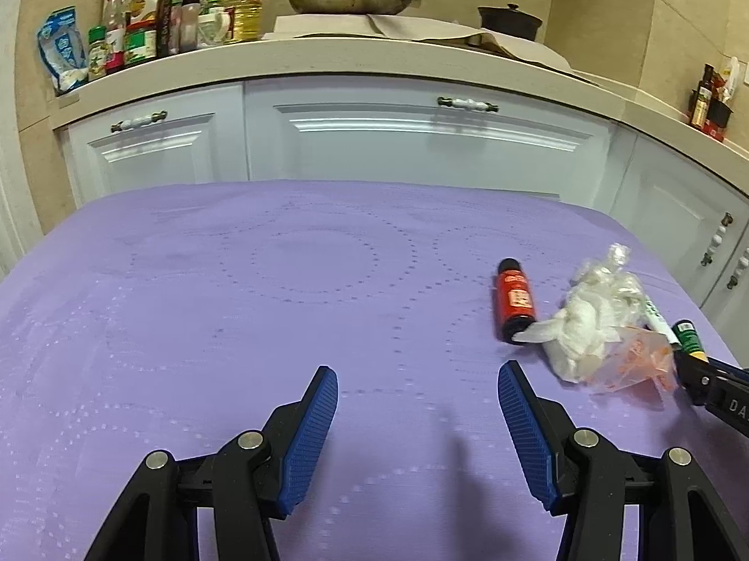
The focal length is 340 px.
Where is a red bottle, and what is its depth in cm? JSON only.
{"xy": [515, 298], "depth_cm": 21.0}
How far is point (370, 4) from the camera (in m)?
0.527
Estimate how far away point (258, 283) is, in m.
0.220
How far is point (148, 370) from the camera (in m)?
0.148
